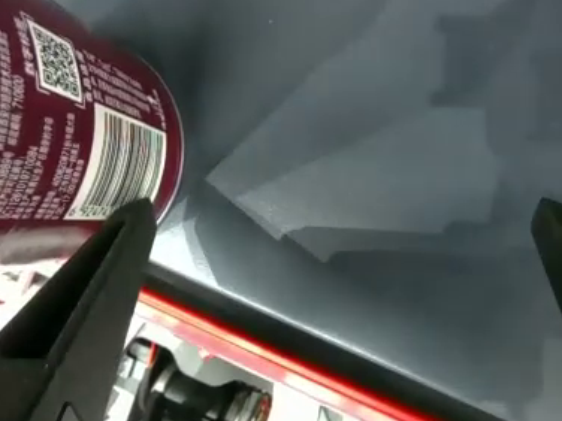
lens-to-point at (123,84) distance: 13 cm
viewer distance to the point at (404,11): 14 cm
estimated depth of the point at (33,345): 8 cm
depth to the point at (502,220): 14 cm
lens-to-point at (366,400) distance: 14 cm
